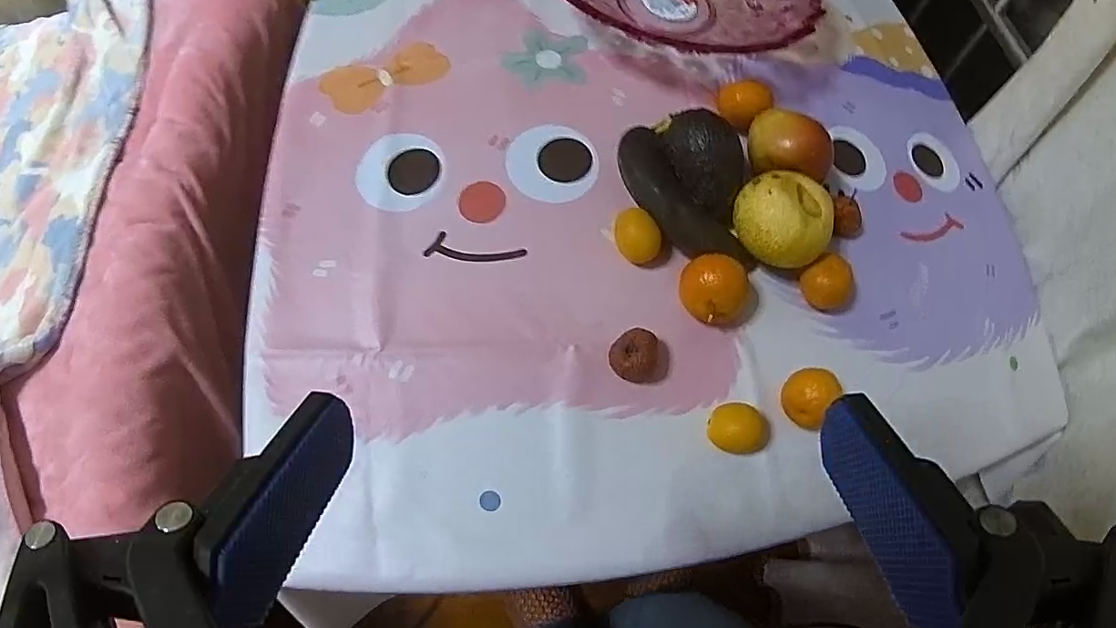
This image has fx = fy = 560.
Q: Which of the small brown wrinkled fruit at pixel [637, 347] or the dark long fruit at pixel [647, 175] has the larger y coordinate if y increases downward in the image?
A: the small brown wrinkled fruit
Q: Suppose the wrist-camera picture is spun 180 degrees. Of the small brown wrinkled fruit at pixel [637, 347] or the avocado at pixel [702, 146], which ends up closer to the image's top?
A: the small brown wrinkled fruit
